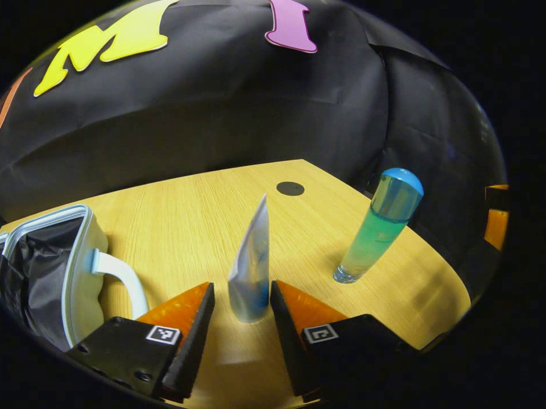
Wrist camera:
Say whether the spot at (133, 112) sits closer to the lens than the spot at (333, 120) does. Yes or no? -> yes
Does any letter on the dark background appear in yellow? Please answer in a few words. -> Yes, one letter is yellow.
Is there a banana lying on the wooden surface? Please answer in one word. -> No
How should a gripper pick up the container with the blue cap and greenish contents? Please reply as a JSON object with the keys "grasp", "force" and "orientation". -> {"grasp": "close the fingers around the sides of the body", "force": "gentle but firm", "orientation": "keep upright with the cap on top"}
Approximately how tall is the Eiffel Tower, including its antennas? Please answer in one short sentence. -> The Eiffel Tower is approximately 330 metres tall.
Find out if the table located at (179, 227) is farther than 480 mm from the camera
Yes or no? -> no
